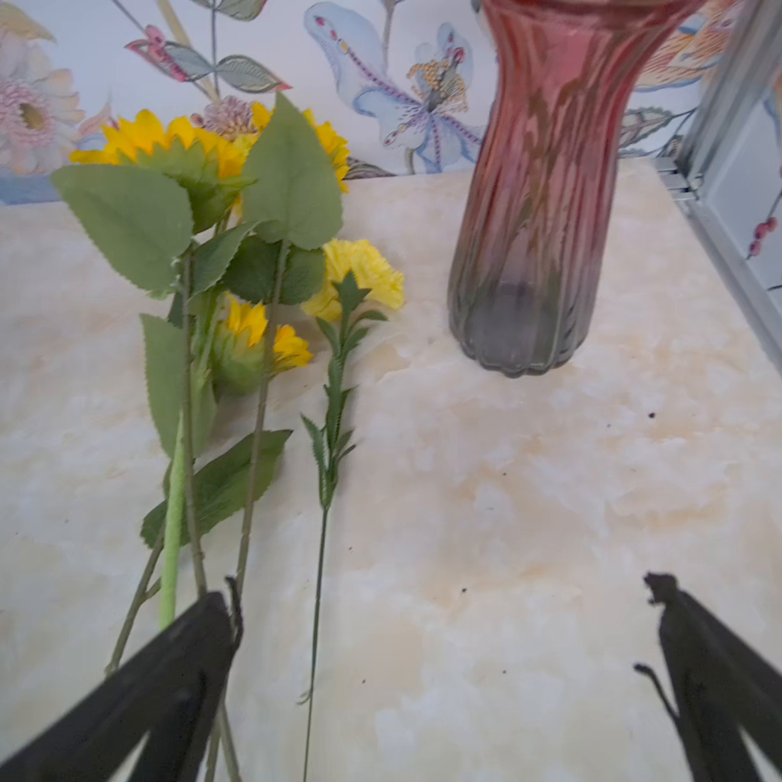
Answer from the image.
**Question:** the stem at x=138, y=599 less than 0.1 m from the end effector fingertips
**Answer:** no

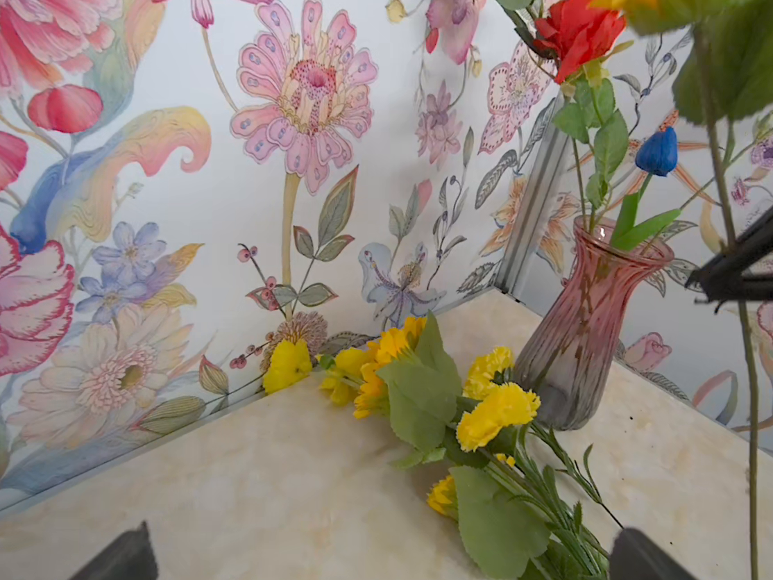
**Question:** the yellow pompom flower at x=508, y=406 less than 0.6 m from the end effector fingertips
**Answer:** yes

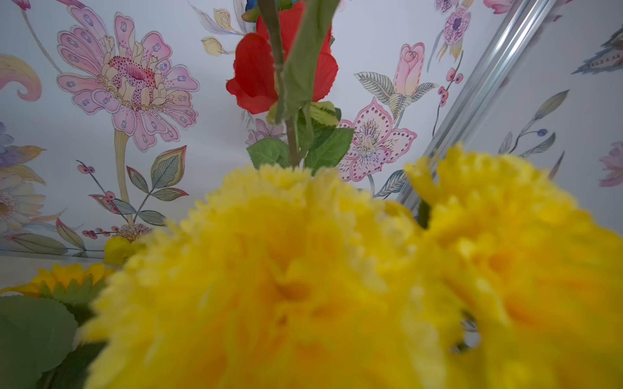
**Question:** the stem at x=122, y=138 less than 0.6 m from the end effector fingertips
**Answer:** yes

